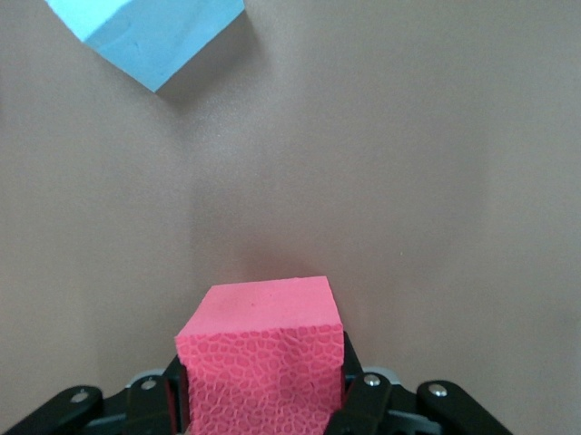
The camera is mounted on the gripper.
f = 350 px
Tell me how far into the scene the red block at (x=263, y=349) sits, measured from the camera.
A: 4.7in
B: 7.5in
A
Find the distance between the surface at (x=301, y=34) and the red block at (x=263, y=349).
A: 10.4in
B: 5.6in
B
If I drew a straight line from the surface at (x=211, y=116) to the surface at (x=221, y=419), how long would it be?
A: 5.2in
B: 1.5in
C: 9.8in
D: 2.8in
A
How far away does the surface at (x=301, y=34) sit from the point where this was shot?
A: 6.7in
B: 11.7in
A
How far back from the lens is the surface at (x=221, y=419)?
A: 2.9in
B: 4.8in
C: 8.0in
B
In this picture, how far from the camera is the surface at (x=405, y=331)?
A: 7.3in
B: 1.8in
C: 0.9in
D: 3.7in
A
